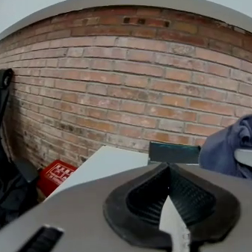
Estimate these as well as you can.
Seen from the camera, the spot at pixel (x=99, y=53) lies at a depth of 500 millimeters.
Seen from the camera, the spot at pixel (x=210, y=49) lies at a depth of 322 millimeters.
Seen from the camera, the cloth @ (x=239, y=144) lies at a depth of 126 millimeters.
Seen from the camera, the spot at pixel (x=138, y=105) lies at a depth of 502 millimeters.
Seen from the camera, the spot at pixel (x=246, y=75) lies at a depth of 285 millimeters.
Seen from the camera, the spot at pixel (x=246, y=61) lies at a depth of 262 millimeters.
